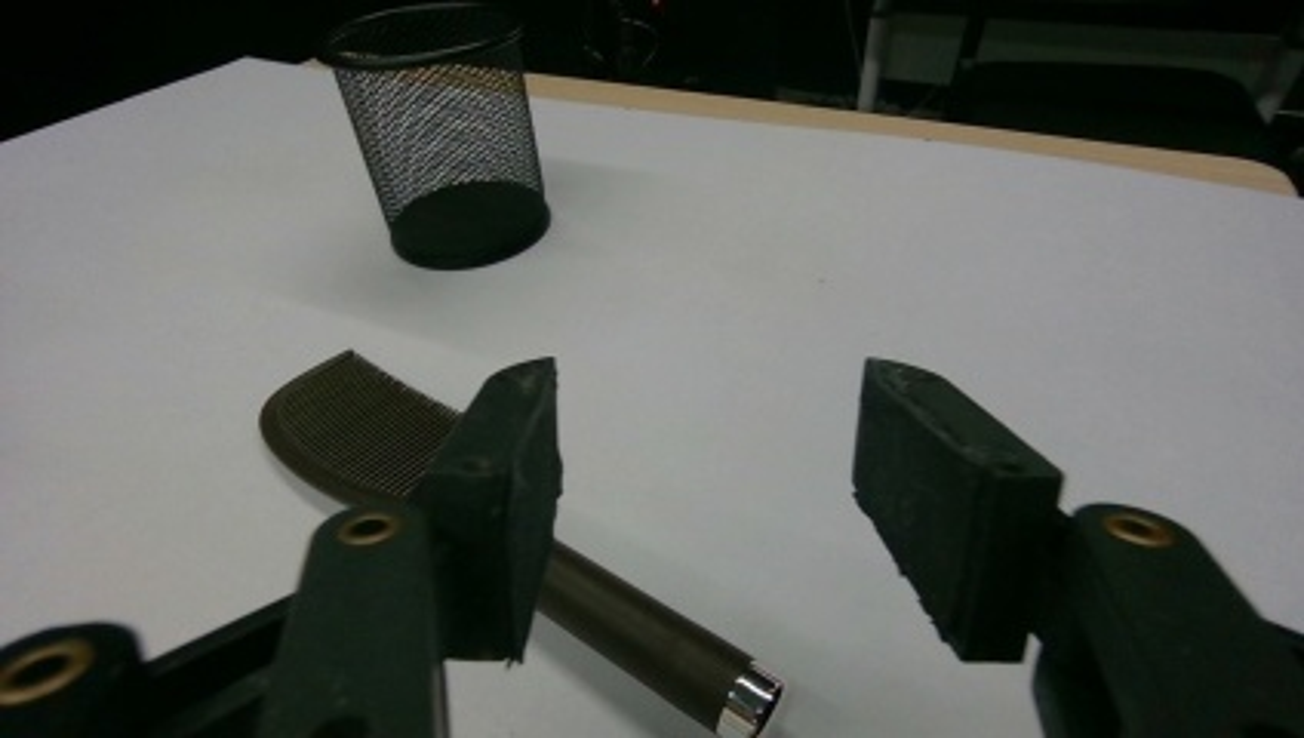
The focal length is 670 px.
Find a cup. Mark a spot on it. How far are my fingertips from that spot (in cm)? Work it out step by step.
Where the fingertips would meet: pixel (703, 419), depth ≈ 11.2 cm
Cup: pixel (422, 59), depth ≈ 25.9 cm
Ahead = object depth - fingertip depth = 25.9 - 11.2 = 14.7 cm
Right of the fingertips ≈ -9.7 cm
Down from the fingertips ≈ -12.9 cm
Straight-line distance = √(ahead² + right² + down²) = √(14.7² + (-9.7)² + (-12.9)²) = 21.8 cm
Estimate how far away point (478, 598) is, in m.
0.072
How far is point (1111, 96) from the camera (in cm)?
95.7
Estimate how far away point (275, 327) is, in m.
0.298
